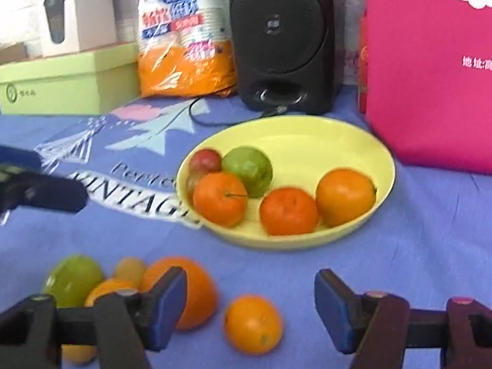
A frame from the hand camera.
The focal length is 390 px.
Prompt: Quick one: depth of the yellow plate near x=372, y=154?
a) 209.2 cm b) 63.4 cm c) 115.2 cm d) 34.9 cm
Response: d

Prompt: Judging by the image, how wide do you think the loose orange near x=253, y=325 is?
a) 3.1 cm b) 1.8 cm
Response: a

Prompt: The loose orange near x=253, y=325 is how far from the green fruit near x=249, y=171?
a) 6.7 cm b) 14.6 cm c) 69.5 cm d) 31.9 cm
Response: b

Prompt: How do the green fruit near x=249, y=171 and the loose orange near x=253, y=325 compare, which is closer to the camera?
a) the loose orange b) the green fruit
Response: a

